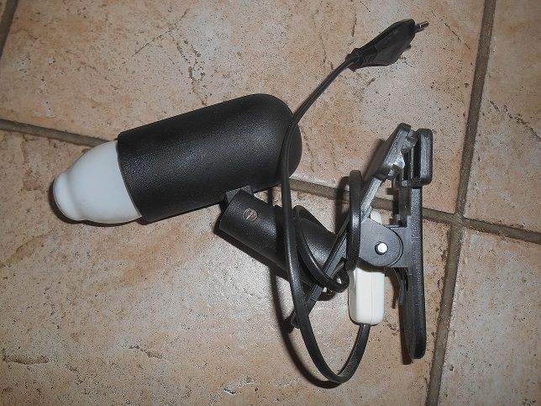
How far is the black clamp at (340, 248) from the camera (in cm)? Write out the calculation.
Edge pixels: (409, 125), (409, 358)
Real size ≈ 14.0 cm
Size in the image = 358 − 125 = 233 px
Focal length ≈ 410 px
Distance = focal length × real size / size in the image = 410 × 14.0 / 233 = 24.6 cm
